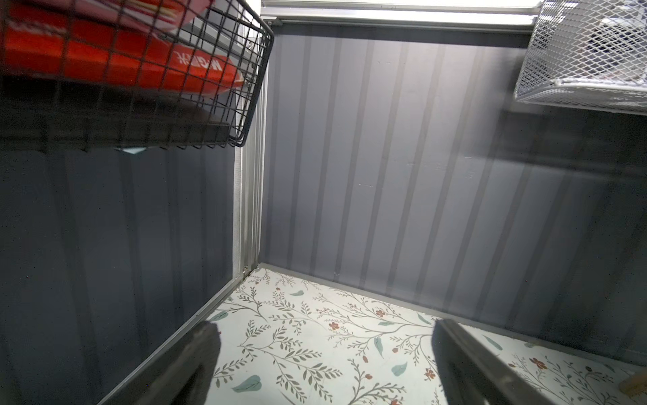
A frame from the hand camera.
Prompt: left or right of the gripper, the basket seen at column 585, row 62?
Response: right

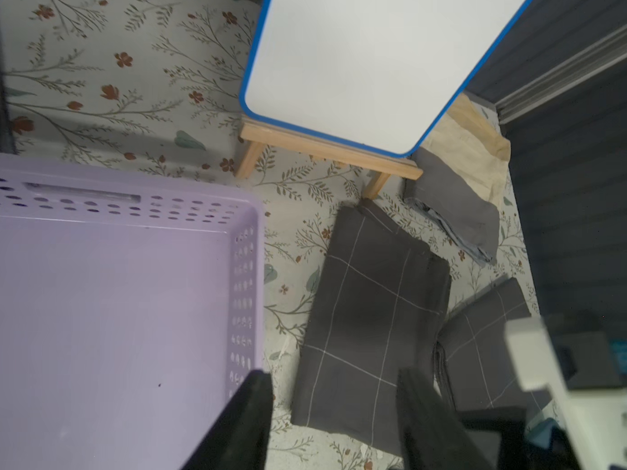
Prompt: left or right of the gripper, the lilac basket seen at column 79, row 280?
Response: left

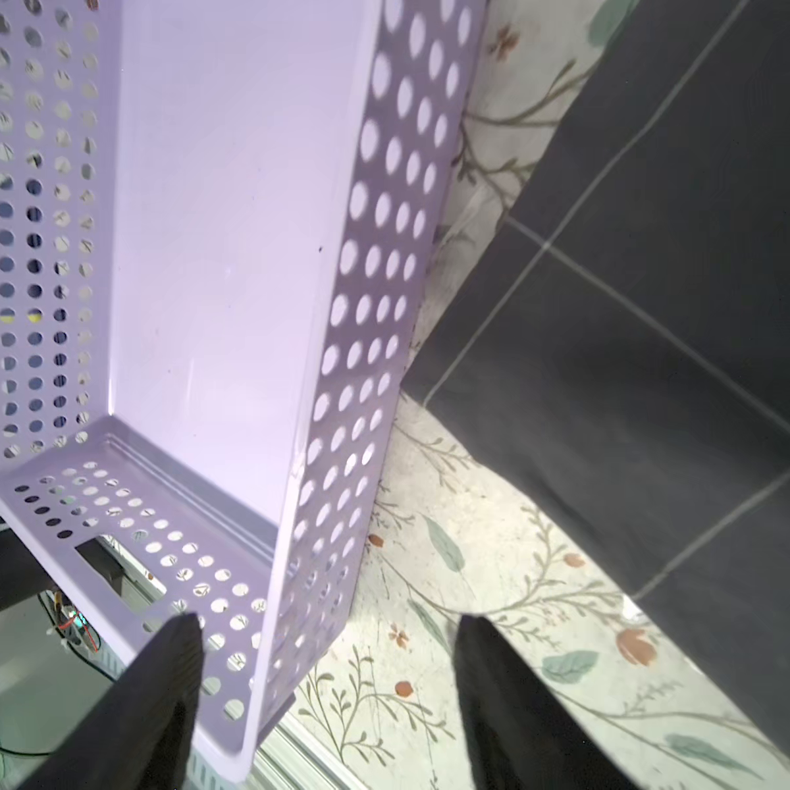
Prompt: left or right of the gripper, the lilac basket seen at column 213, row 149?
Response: left

